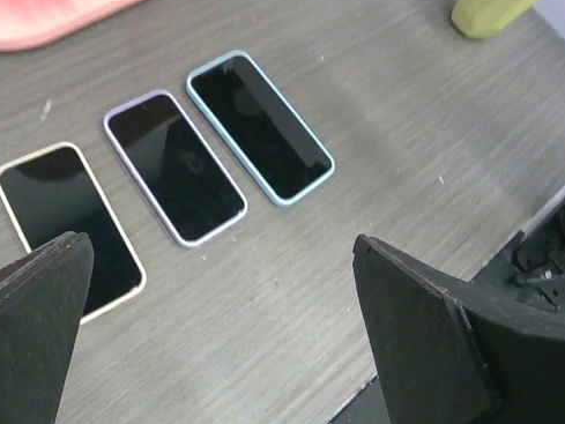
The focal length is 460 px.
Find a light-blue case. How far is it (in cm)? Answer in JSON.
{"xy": [222, 59], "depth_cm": 48.5}
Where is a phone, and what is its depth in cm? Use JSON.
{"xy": [229, 88], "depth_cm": 47.1}
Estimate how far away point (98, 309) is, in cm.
35.9
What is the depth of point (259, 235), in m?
0.428
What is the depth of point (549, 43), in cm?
64.0
